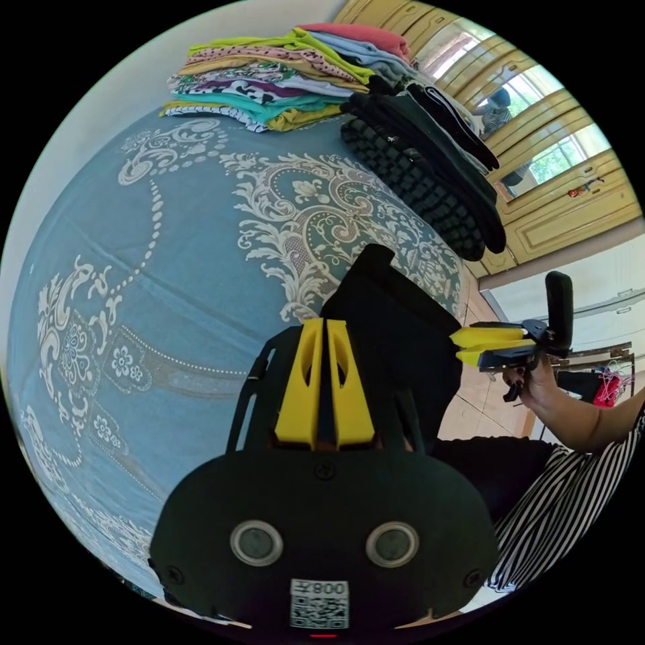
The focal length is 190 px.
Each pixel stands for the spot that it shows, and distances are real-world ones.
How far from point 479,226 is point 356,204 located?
249mm

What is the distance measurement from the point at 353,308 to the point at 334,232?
12.3 centimetres

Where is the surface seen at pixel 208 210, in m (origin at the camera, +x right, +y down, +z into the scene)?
(-0.170, -0.169, 0.212)

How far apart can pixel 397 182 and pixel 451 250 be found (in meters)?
0.188

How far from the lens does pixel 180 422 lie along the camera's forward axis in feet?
0.560

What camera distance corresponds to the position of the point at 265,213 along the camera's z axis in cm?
23.6

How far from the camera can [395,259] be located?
0.290m

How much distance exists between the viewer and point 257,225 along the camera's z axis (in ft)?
0.756

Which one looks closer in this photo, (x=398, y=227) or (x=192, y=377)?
(x=192, y=377)

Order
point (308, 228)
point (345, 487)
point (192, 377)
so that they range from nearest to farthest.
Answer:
point (345, 487), point (192, 377), point (308, 228)

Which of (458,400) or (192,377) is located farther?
(458,400)

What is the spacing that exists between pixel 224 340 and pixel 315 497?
7.92 inches

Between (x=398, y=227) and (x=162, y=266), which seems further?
(x=398, y=227)

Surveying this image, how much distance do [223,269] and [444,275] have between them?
0.383 meters

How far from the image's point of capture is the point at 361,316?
24.1 centimetres

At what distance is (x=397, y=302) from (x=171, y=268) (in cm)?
31.6

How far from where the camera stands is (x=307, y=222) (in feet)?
0.827

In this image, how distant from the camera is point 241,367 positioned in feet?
0.671

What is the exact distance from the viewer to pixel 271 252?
232 millimetres

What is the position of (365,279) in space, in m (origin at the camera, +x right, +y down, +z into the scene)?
(0.054, -0.065, 0.250)

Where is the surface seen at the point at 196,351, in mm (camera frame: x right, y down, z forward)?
(-151, 28, 190)

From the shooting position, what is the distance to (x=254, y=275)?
8.74 inches

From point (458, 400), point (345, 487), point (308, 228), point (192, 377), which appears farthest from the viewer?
point (458, 400)
